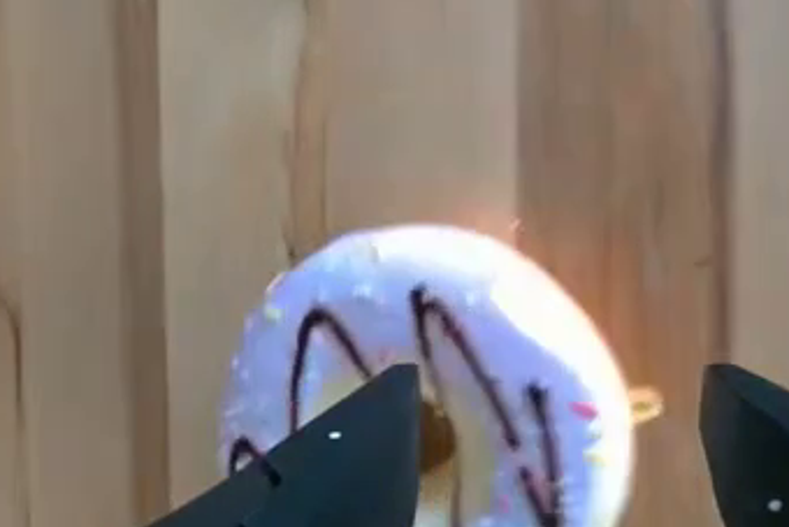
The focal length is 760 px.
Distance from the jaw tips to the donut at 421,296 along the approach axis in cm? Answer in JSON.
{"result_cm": 2.9}
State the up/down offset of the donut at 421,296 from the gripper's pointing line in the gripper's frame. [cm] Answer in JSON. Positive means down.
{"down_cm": -0.3}
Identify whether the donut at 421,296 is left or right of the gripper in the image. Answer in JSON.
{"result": "left"}
